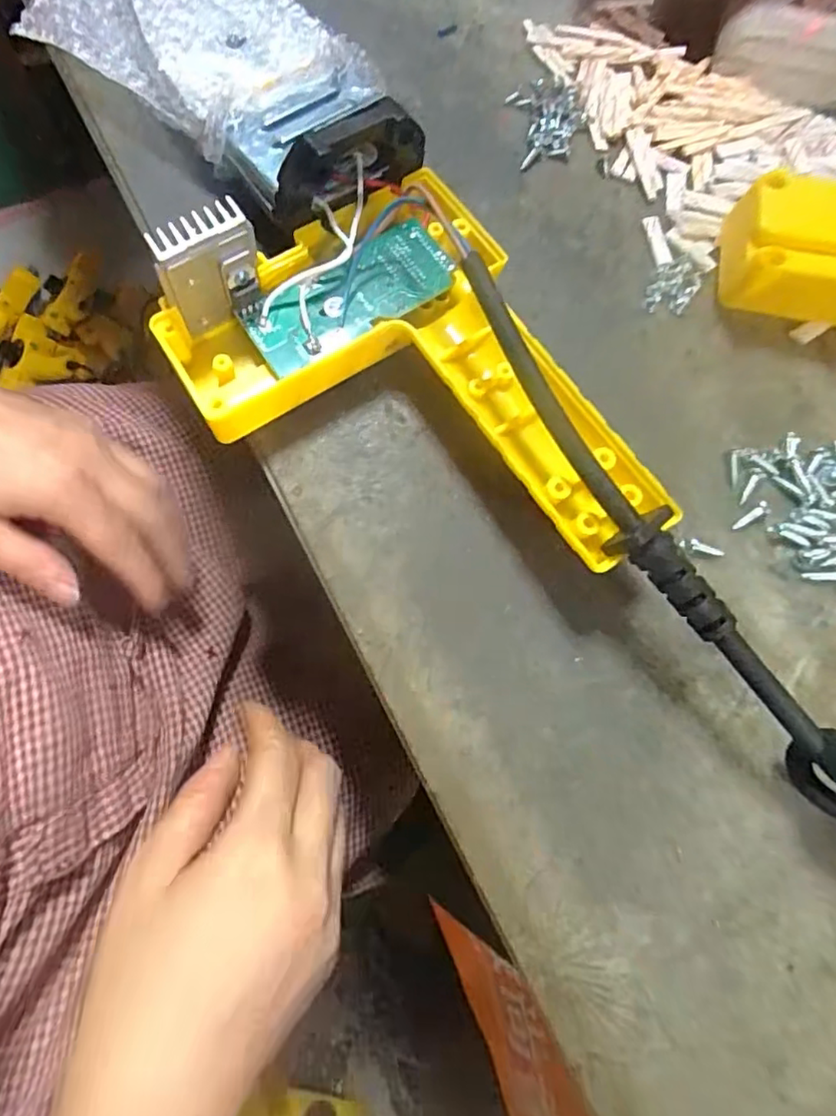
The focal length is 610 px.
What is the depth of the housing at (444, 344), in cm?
20.4
